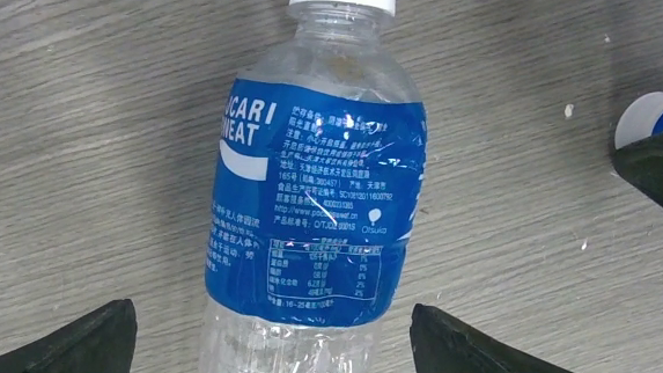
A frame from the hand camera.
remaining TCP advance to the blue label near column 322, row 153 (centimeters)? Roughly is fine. 2
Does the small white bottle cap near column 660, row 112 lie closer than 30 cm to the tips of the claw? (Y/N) Y.
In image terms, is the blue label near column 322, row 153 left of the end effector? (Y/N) N.
